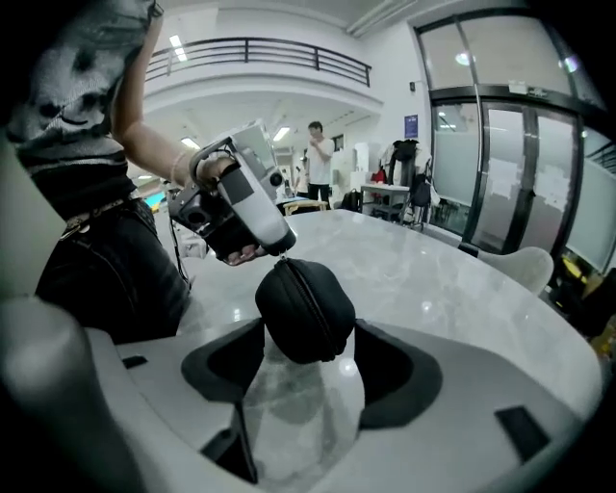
As for pixel (323, 212) and pixel (402, 285), the farther away is pixel (323, 212).
Between pixel (296, 376) and pixel (209, 260), the one more in the foreground is pixel (296, 376).
Pixel (208, 146) lies at roughly 112 mm from the camera.
Pixel (373, 224) sits 510 mm from the camera.
Measured point to point, pixel (296, 376) and pixel (208, 146) are 251 mm apart.
By my estimate, pixel (293, 226) is 540 mm from the camera.
